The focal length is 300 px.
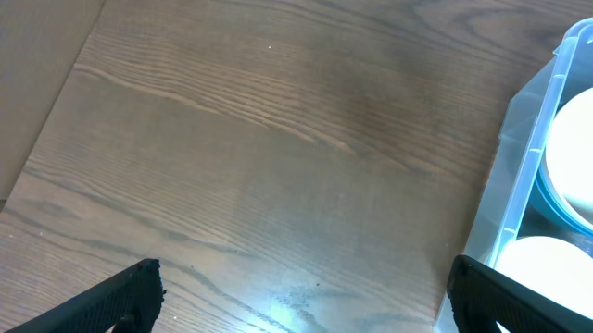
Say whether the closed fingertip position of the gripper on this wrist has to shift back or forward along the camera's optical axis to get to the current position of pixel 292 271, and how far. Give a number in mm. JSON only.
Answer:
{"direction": "forward", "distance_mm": 318}

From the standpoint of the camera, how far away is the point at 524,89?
38.6 centimetres

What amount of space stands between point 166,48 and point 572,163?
2.011ft

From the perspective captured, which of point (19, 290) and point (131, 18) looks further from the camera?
point (131, 18)

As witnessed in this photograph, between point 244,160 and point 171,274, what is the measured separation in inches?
7.67

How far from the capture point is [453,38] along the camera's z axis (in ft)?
1.480

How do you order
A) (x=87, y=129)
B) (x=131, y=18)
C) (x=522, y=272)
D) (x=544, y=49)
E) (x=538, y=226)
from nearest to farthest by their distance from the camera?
(x=522, y=272) → (x=538, y=226) → (x=544, y=49) → (x=87, y=129) → (x=131, y=18)

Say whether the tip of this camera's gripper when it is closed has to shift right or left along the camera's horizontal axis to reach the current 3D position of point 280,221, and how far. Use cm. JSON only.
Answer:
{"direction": "left", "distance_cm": 2.5}

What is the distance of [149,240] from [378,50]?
451 mm

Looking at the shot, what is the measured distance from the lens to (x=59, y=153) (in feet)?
1.619

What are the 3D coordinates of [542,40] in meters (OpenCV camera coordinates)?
(0.356, -0.185, 0.434)

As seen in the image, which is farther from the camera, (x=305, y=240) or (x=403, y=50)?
(x=403, y=50)

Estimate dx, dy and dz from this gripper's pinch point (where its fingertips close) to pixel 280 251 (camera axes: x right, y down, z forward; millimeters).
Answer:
(-24, 84, 325)

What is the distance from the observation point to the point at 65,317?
6.0 centimetres

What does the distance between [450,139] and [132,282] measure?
1.425ft

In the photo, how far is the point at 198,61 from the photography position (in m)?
0.496

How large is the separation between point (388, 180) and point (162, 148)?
348mm

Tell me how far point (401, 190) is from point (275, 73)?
260 mm

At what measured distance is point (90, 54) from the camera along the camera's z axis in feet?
1.726

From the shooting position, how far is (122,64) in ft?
1.685

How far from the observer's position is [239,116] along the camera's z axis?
1.535 feet

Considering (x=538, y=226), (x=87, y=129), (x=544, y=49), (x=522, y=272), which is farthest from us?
(x=87, y=129)

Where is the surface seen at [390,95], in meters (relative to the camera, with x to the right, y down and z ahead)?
(0.137, -0.106, 0.445)

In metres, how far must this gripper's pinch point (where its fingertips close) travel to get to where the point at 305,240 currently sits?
0.331

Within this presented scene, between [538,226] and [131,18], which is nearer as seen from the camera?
[538,226]

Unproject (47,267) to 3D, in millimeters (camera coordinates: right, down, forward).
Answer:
(-385, 155, 457)

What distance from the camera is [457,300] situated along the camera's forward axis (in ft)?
0.305
